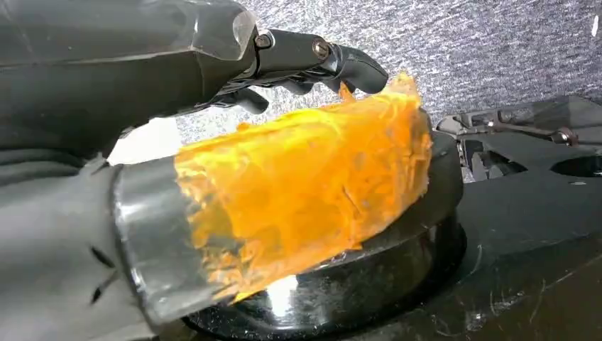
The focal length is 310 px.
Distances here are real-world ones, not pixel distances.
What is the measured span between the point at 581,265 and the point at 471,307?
3.7 cm

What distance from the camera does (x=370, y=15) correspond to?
58.2 cm

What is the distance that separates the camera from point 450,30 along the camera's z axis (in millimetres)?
498

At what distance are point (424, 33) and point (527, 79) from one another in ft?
0.591

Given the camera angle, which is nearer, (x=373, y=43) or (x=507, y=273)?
(x=507, y=273)

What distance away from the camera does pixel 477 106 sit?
1.645 ft

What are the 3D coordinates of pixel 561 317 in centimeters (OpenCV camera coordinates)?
(6.9, 3.9, 8.1)

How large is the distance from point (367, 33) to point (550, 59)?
0.305 meters

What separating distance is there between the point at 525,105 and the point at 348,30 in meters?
0.352

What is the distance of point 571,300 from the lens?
0.082 m

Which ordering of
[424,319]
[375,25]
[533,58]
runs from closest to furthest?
1. [424,319]
2. [533,58]
3. [375,25]

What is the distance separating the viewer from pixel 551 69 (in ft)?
1.402

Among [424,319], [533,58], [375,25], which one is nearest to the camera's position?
[424,319]

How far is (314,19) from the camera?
669mm

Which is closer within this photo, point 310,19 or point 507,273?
point 507,273

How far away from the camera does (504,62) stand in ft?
1.513

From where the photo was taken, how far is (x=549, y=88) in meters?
0.435

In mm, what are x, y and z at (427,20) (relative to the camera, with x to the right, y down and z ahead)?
(208, -261, 518)

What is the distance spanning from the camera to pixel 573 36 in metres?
0.405

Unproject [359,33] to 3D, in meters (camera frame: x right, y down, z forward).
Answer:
(0.107, -0.279, 0.606)

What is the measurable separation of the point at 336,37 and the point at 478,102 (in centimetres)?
31.4

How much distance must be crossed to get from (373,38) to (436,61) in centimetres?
13.4

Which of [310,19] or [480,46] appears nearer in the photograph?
[480,46]
